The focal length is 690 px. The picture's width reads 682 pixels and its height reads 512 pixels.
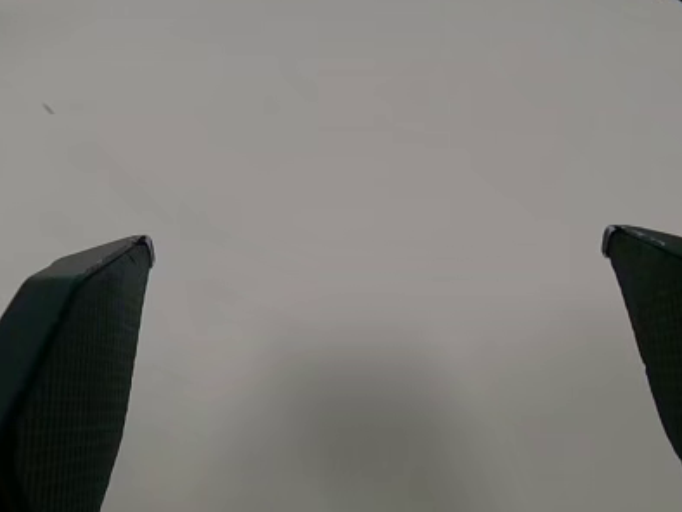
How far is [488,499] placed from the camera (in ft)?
0.475

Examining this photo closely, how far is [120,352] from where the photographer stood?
0.090 metres

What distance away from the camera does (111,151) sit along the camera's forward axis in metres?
0.234

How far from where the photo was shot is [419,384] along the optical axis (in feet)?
0.534

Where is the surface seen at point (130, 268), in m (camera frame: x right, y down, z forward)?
(-0.029, 0.002, 0.094)

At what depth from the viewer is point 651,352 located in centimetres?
9.6

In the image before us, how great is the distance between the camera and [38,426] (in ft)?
0.217

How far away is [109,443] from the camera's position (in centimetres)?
8.6

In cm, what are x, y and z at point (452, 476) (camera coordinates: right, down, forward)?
(2.3, 4.6, 14.8)

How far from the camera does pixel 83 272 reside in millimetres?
78

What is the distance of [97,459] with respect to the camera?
0.081 meters

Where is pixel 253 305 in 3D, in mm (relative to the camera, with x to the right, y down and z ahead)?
(-23, 13, 179)
